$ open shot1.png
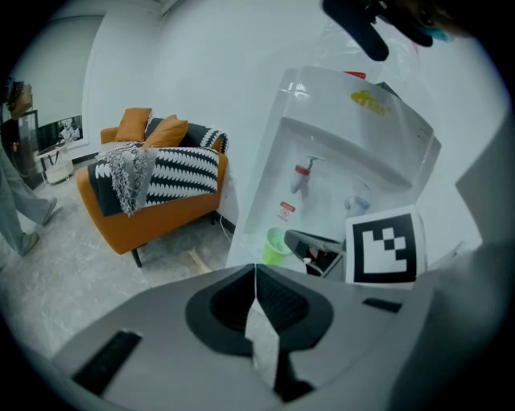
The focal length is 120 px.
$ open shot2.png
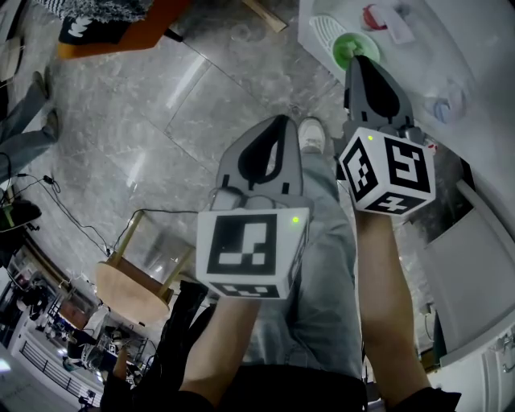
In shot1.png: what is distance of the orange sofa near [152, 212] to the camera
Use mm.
391 mm.
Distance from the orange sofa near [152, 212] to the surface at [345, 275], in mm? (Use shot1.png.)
580 mm.
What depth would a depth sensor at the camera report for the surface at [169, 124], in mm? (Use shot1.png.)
456 mm.
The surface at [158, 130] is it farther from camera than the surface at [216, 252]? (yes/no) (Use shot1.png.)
No.
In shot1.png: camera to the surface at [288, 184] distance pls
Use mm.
250 mm.
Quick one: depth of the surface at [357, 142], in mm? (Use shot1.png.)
136 mm.
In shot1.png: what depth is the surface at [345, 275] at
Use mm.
85 mm.
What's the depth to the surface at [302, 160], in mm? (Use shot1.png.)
215 mm.
